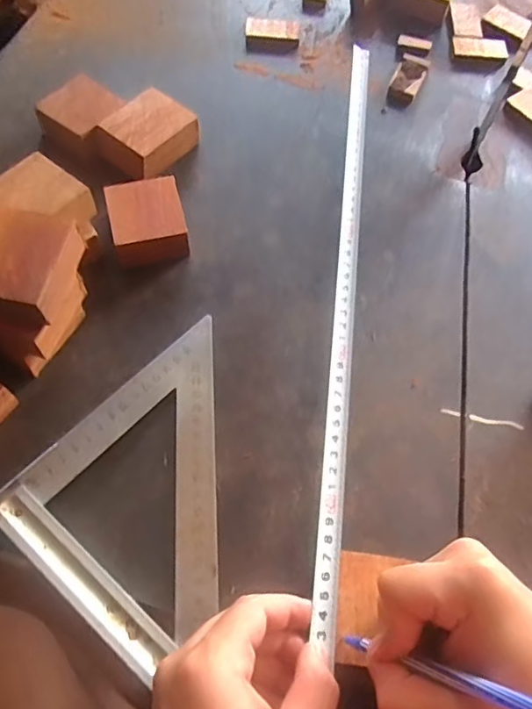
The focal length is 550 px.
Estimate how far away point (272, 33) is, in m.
0.552
